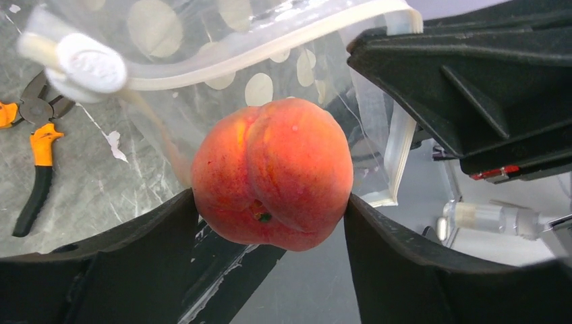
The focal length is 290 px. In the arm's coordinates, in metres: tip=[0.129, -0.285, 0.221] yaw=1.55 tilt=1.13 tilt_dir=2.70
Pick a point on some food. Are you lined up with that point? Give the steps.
Food: at (272, 170)
Going straight down, the gripper lands at: (273, 198)
Gap right in the picture ≈ -0.024 m
Gap up in the picture ≈ 0.011 m
Picture right, in the arm's axes = (cos(yaw), sin(yaw)) = (cos(1.55), sin(1.55)) = (0.021, 1.000)
Picture up, in the arm's axes = (-sin(yaw), cos(yaw)) = (-1.000, 0.021)
Move = gap right × picture right + gap up × picture up = -0.024 × (0.021, 1.000) + 0.011 × (-1.000, 0.021) = (-0.012, -0.024) m
New position = tip + move = (0.129, -0.285) + (-0.012, -0.024) = (0.117, -0.309) m
Length of the move = √((-0.012)² + (-0.024)²) = 0.027 m
Lined up (within 0.02 m)? 0.027 ≥ 0.02, so no
